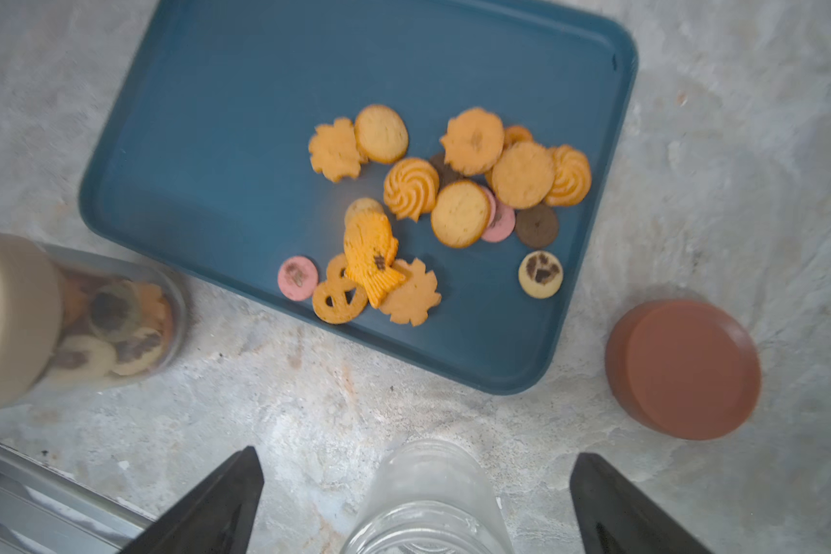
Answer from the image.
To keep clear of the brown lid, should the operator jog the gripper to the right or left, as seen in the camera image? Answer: left
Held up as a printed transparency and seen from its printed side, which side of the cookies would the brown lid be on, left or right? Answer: right
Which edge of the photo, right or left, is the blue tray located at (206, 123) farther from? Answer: right
